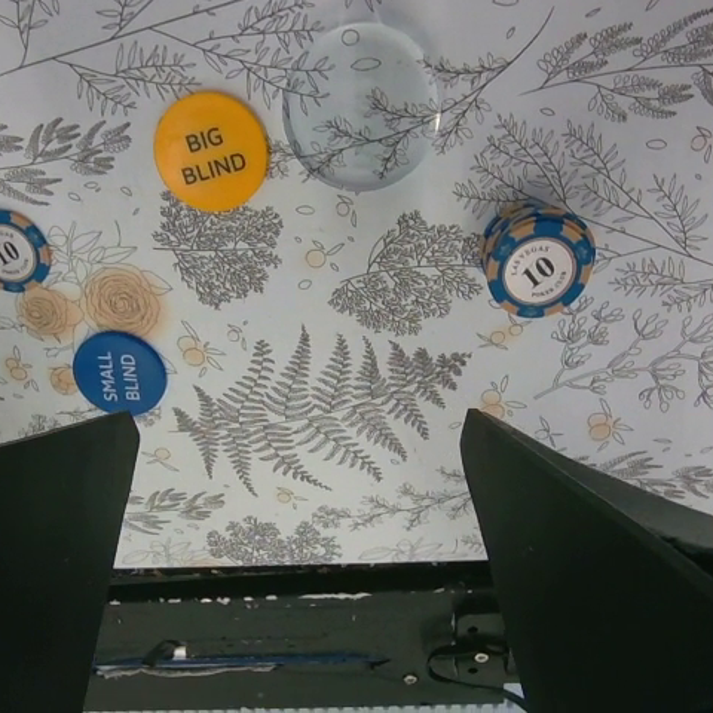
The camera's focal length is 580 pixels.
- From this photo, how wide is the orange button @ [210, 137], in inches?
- 1.9 inches.
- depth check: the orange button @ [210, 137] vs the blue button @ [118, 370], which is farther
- The blue button.
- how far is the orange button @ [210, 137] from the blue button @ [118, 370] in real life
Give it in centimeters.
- 12.7 centimeters.
